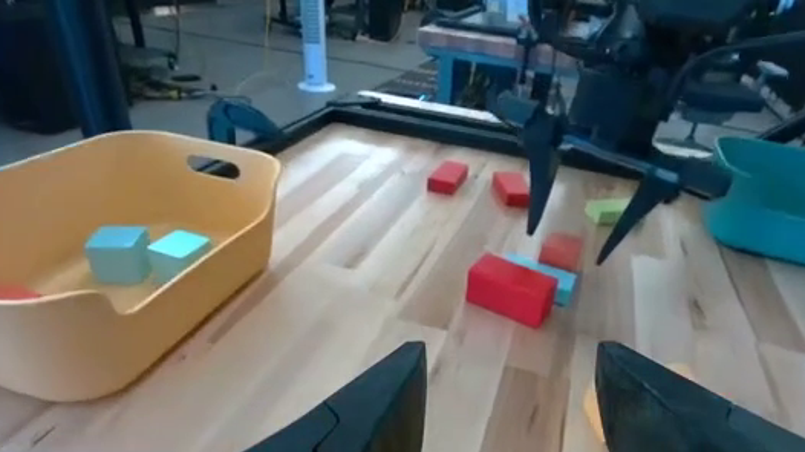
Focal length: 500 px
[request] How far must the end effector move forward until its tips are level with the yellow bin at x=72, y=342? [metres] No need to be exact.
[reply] I'd say 0.11 metres.
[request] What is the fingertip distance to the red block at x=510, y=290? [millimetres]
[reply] About 245 millimetres straight-line.
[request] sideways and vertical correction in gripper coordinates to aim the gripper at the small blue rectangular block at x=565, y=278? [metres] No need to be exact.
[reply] Go 0.06 metres to the right and 0.08 metres down.
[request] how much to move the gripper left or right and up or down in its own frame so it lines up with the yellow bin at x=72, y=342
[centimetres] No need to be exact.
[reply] The sideways and vertical offset from the gripper's axis to the yellow bin at x=72, y=342 is 20 centimetres to the left and 5 centimetres down.
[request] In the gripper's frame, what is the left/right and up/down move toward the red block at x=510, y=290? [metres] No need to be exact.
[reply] In the tool frame, pointing the fingers straight at the red block at x=510, y=290 calls for a shift of 0.02 metres to the right and 0.07 metres down.
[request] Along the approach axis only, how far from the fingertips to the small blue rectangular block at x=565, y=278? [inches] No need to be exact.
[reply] Looks like 11 inches.
